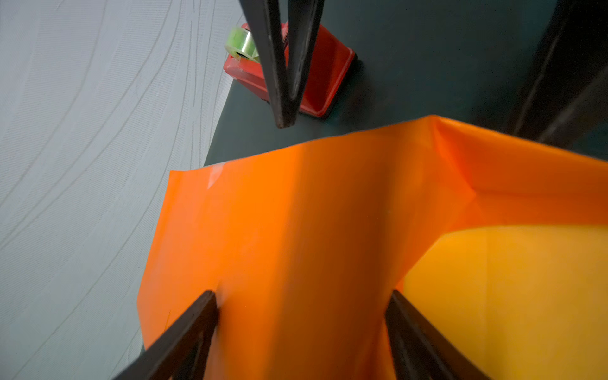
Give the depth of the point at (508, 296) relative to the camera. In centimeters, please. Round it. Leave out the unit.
8
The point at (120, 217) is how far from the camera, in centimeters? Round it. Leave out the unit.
36
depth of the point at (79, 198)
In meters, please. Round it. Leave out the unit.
0.33
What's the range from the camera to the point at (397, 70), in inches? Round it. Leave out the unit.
6
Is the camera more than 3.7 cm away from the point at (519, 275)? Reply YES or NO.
YES
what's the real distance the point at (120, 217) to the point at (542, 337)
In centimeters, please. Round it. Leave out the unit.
49
